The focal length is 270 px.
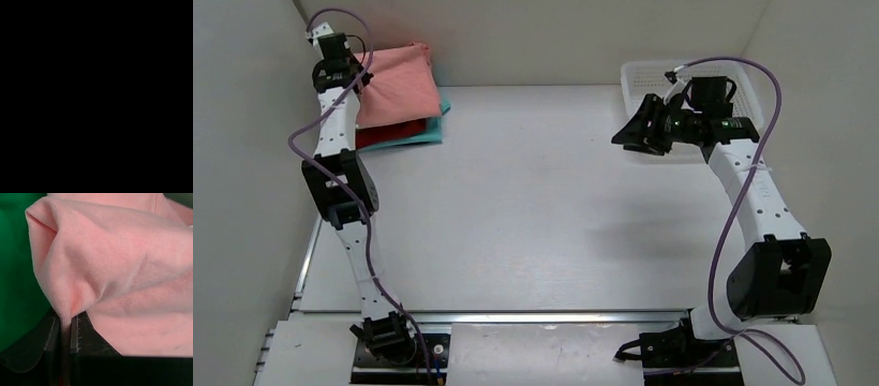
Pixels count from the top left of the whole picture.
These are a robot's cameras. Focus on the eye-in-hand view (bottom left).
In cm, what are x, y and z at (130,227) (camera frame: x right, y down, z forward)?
(1.8, -3.3, 14.0)

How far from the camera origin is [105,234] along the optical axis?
13.1 centimetres

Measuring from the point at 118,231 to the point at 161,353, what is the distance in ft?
0.329

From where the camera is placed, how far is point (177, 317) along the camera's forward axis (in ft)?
0.598

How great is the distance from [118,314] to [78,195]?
78 mm

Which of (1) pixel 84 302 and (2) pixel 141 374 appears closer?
(2) pixel 141 374

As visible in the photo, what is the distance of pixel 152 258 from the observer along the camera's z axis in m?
0.144

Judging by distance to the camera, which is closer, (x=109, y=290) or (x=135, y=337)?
(x=109, y=290)

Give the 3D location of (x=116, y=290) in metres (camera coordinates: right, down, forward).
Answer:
(0.011, 0.001, 0.143)

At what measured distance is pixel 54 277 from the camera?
0.123 metres

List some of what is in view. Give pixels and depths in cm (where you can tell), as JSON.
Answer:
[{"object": "pink t-shirt", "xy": [150, 260], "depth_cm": 14.4}, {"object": "green t-shirt", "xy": [10, 253]}]

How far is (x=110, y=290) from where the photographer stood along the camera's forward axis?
14.1cm

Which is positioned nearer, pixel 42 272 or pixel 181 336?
pixel 42 272

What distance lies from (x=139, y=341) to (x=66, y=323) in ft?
0.244

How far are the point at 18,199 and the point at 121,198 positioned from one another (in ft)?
0.278

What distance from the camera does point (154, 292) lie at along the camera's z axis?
0.530 feet

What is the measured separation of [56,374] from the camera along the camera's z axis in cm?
9.9

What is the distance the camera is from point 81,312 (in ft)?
0.429
